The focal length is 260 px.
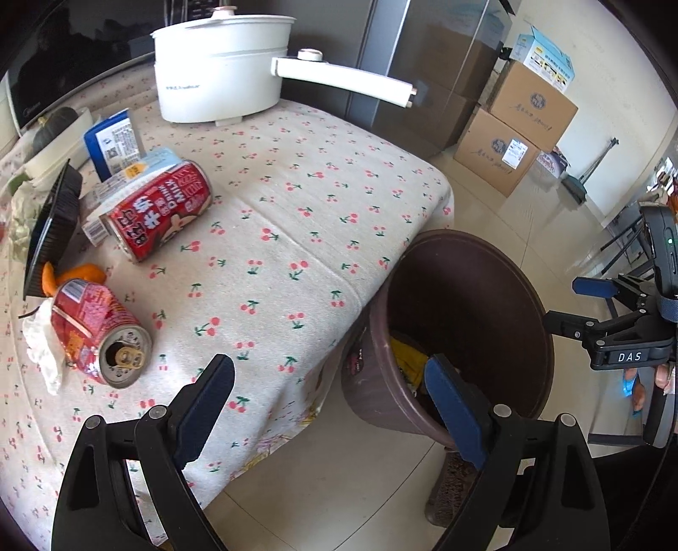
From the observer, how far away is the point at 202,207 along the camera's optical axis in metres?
0.190

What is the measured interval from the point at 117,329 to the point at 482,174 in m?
1.334

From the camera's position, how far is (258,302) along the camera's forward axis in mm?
172

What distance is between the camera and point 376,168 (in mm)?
292

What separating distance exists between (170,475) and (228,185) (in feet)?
0.829

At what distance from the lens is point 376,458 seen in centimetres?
39.8

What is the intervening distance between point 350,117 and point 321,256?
438mm

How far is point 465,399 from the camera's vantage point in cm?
7.5

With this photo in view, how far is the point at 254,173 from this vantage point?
0.819ft

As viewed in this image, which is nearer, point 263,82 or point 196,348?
point 196,348

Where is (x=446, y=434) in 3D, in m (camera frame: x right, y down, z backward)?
(0.095, 0.122, -0.175)

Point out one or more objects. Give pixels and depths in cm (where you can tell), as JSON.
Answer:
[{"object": "crumpled tissue", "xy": [42, 352]}, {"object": "crushed red can", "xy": [99, 335]}, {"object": "cherry-print tablecloth", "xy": [296, 203], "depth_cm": 23.2}]

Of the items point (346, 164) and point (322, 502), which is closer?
point (346, 164)

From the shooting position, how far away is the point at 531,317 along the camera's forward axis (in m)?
0.279

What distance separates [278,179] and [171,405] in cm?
23.5

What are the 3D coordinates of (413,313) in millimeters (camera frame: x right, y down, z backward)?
(147, 49, -451)

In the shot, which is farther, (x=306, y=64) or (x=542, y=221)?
(x=542, y=221)

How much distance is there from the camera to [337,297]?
0.184m
